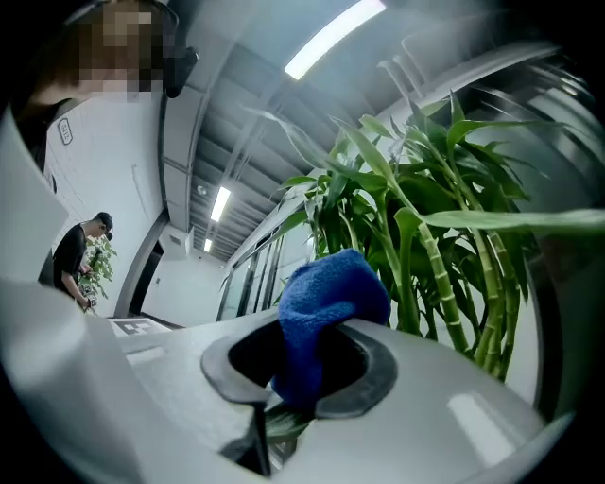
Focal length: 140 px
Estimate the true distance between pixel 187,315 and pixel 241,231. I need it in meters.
3.49 m.
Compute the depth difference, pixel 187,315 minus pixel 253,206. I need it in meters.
0.63 m.
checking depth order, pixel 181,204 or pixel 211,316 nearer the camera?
Pixel 181,204.
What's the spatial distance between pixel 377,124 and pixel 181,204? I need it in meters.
3.86 m.
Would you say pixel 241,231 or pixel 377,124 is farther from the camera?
Pixel 241,231.
